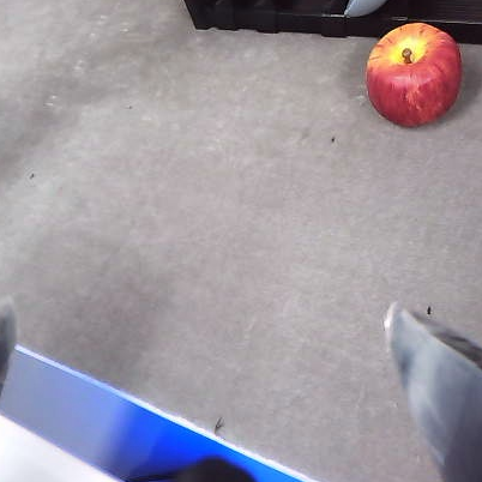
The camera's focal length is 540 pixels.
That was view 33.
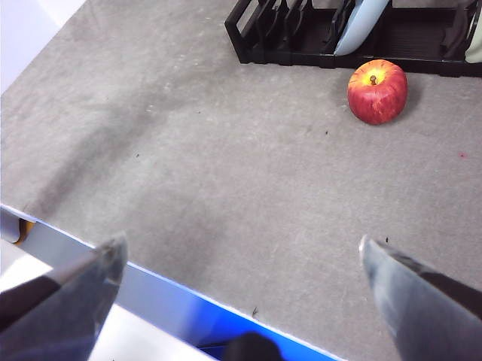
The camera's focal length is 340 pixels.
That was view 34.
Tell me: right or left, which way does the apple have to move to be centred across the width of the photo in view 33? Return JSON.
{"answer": "left"}
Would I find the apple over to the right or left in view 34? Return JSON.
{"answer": "right"}
